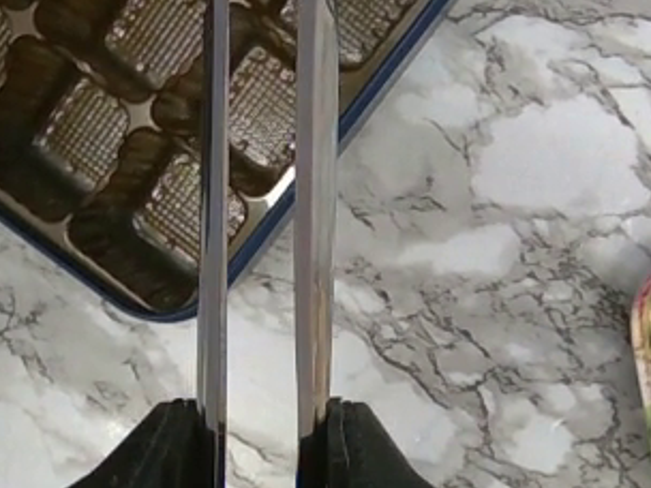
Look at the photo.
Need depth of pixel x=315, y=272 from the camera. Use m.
0.141 m
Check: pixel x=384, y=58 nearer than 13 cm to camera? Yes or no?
no
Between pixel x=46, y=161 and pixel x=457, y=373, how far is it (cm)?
16.0 cm
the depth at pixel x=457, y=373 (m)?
0.294 m
